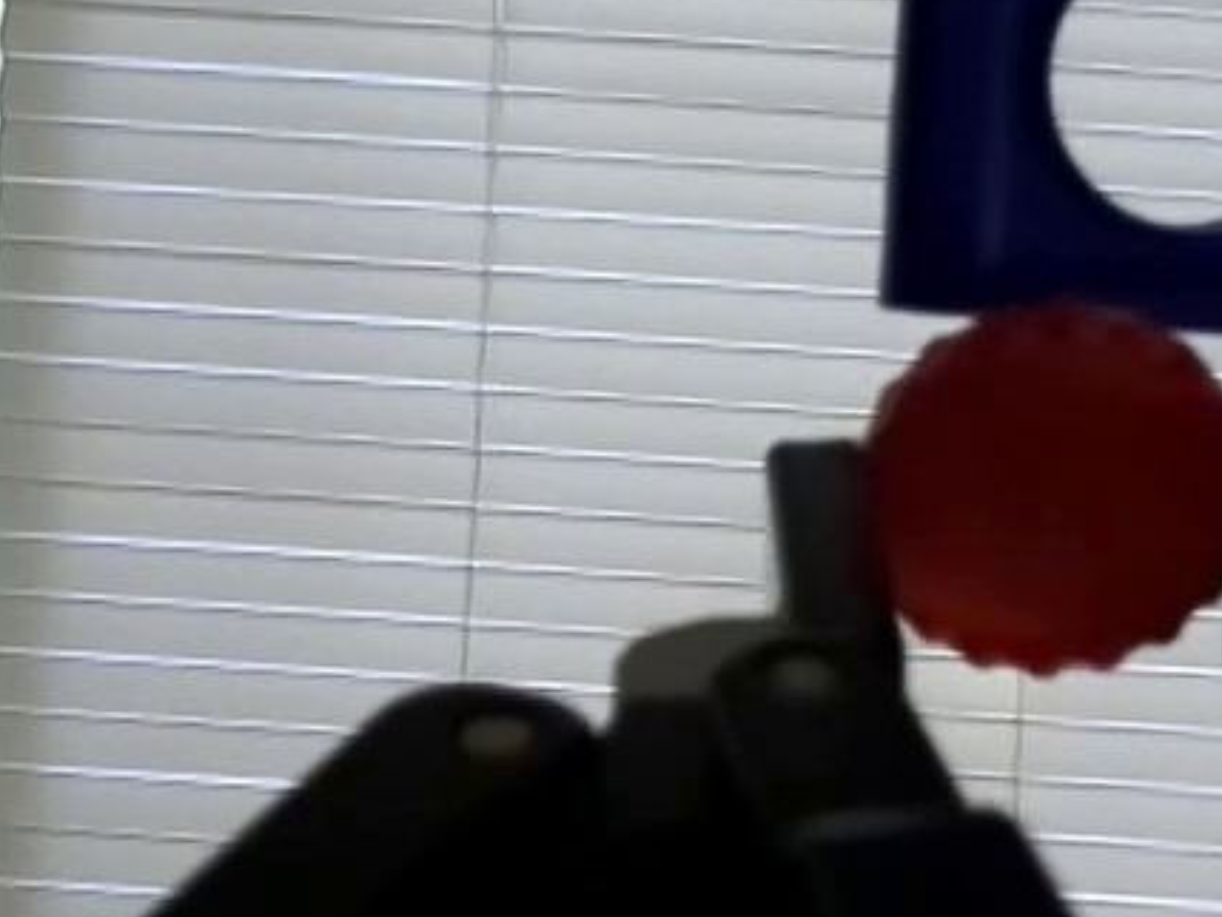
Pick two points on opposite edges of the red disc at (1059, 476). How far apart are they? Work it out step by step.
Actual size ≈ 2.7 cm
Endpoints: (1036, 308), (1086, 661)
Size in pixels = √((1086 − 1036)² + (661 − 308)²) = 357 px
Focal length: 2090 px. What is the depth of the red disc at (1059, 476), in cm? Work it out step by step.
Depth = focal length × actual size / size in pixels = 2090 × 2.7 / 357 = 15.8 cm
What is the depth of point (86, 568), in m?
0.78
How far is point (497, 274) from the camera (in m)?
0.76
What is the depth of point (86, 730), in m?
0.78
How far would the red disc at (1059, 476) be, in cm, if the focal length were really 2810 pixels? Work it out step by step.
Depth = focal length × actual size / size in pixels = 2810 × 2.7 / 357 = 21.3 cm
